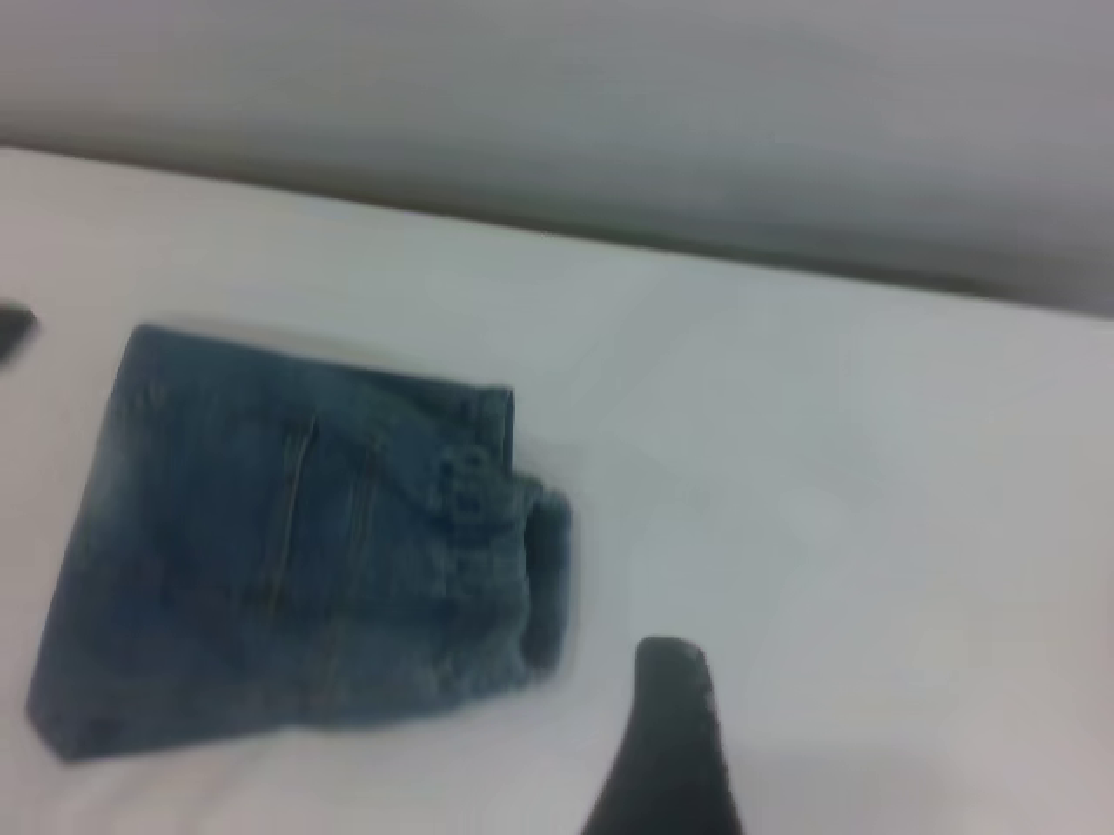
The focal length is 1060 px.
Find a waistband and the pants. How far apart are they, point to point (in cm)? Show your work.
Waistband: at (505, 559), depth ≈ 54.4 cm
Pants: at (281, 540), depth ≈ 57.0 cm
Gap across the image ≈ 12.2 cm
Depth gap = 57.0 - 54.4 = 2.6 cm
Straight-line distance = √(gap across the image² + depth gap²) = √(12.2² + 2.6²) = 12.5 cm
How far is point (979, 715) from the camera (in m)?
0.56
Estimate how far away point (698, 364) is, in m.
0.65
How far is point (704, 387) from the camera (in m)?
0.64
